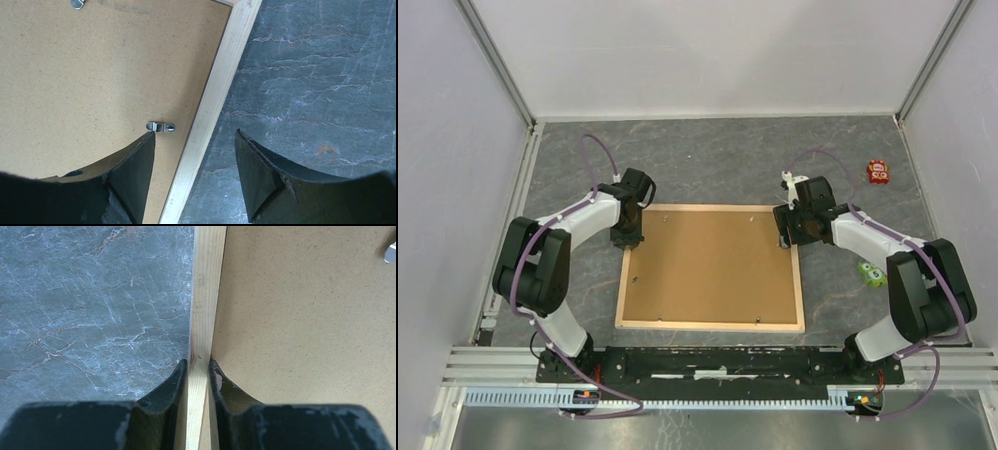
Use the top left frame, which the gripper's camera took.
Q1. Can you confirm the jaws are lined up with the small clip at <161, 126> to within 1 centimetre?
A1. No.

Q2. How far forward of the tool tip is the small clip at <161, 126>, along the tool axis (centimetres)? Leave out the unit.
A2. 1.6

